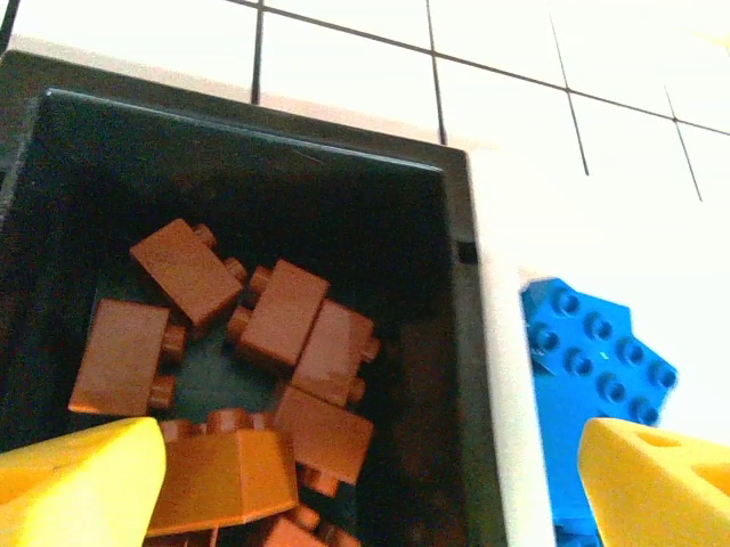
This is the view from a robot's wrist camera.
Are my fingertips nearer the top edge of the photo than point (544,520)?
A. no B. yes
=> B.
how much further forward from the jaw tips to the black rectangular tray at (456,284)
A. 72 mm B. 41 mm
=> B.
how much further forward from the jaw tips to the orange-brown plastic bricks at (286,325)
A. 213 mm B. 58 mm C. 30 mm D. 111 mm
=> B.
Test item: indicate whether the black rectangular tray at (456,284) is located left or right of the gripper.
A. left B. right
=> B.
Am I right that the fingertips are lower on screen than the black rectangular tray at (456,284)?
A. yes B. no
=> A.
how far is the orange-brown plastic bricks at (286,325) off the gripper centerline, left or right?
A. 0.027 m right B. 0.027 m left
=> B.
